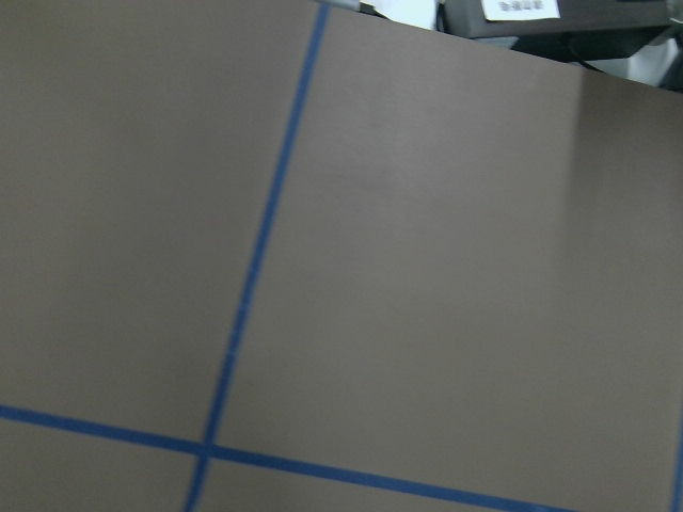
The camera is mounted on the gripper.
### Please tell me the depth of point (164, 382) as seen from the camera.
Estimated at 39.1 cm.

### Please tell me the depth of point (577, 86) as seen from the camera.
Estimated at 46.4 cm.

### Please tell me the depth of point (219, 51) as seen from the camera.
Estimated at 43.3 cm.

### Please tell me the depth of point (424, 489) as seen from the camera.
Estimated at 40.1 cm.

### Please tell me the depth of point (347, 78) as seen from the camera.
Estimated at 44.1 cm.

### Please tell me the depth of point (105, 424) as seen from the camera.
Estimated at 38.1 cm.

